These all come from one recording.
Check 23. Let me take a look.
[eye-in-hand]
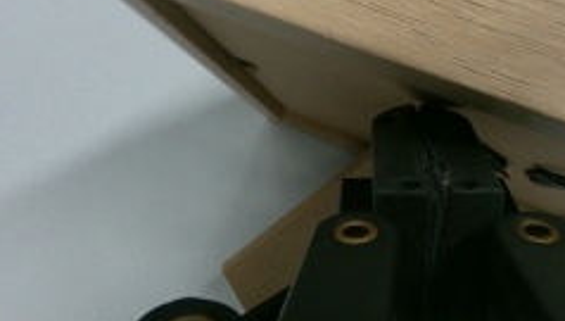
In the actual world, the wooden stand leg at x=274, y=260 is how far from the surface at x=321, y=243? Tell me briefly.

Just about 8.8 cm.

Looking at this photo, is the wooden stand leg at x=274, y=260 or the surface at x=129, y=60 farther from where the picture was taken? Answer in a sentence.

The surface at x=129, y=60 lies farther out.

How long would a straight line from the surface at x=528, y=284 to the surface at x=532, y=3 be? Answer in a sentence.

They're about 3.8 cm apart.

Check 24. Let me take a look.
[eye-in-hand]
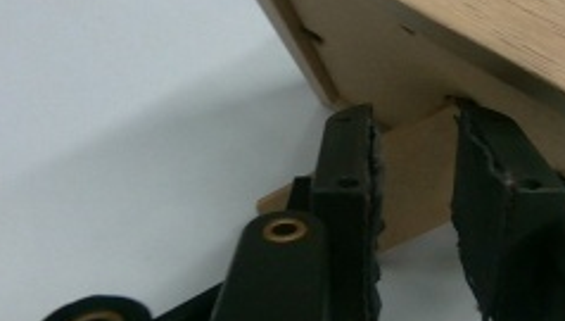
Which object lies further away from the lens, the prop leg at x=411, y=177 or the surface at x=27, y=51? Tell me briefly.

The surface at x=27, y=51, I'd say.

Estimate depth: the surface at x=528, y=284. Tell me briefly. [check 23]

Roughly 5.7 cm from the viewpoint.

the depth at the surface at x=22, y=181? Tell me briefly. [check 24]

Roughly 20.1 cm.

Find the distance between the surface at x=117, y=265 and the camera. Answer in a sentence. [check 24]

I'd estimate 18.1 cm.

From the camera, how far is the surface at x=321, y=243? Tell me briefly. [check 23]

Looks like 6.8 cm.

